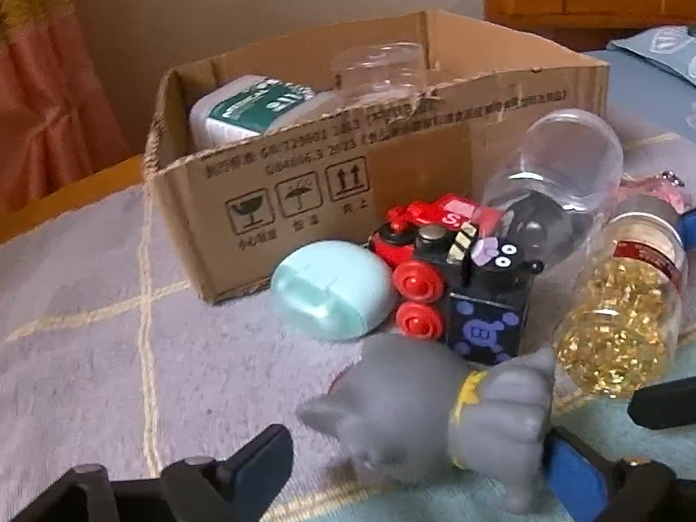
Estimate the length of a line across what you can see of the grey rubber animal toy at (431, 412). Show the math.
True span ≈ 5.7 cm
Opposite edges: (326, 394), (545, 432)
Span in the image = √((545 - 326)² + (432 - 394)²) = 222 px
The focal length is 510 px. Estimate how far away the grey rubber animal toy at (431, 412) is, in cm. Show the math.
Distance from the camera = focal length · true span / span in the image = 510 · 5.7 / 222 = 13.1 cm
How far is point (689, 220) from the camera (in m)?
0.214
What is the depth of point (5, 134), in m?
0.465
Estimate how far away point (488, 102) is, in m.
0.238
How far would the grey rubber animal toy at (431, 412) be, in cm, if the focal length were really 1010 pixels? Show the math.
Distance from the camera = focal length · true span / span in the image = 1010 · 5.7 / 222 = 25.9 cm
